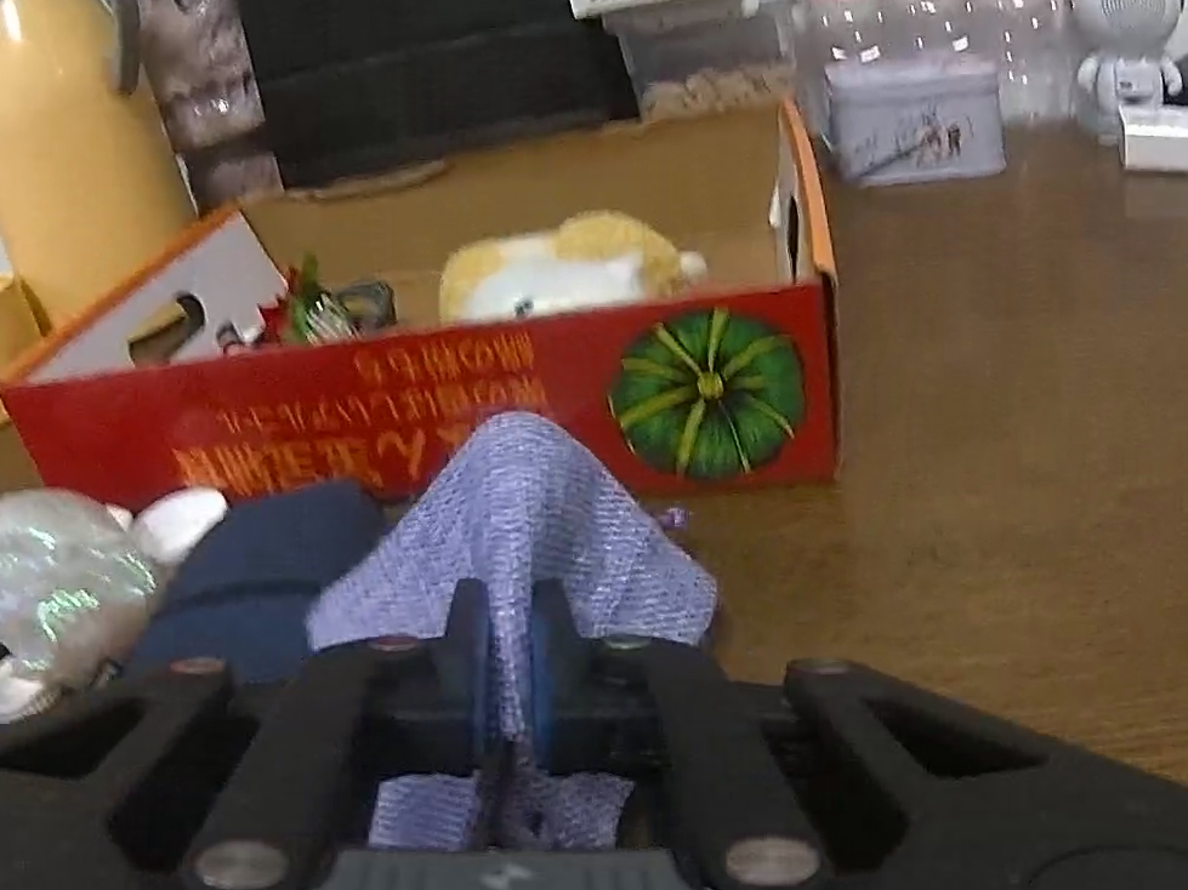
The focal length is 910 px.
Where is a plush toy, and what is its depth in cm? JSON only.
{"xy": [598, 262], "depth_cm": 30.7}
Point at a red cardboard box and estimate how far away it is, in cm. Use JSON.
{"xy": [712, 387], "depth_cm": 26.2}
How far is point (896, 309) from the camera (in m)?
0.361
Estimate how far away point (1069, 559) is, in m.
0.212
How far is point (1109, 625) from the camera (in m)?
0.188
